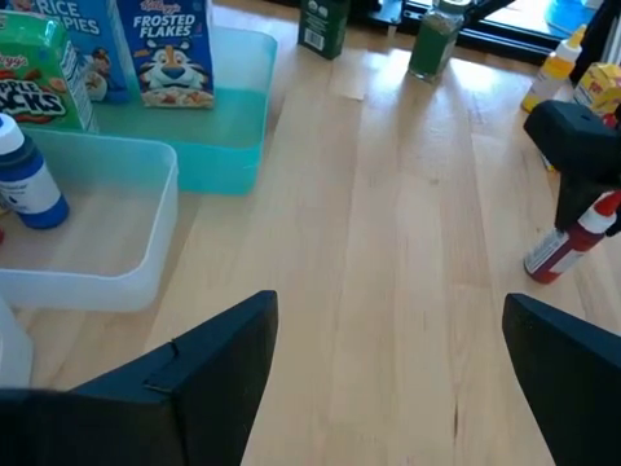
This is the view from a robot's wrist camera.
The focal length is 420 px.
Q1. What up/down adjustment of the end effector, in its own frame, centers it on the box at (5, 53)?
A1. up: 77 millimetres

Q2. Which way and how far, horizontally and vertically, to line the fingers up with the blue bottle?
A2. left: 244 millimetres; up: 11 millimetres

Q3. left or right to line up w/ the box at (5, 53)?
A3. left

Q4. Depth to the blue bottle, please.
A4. 282 millimetres

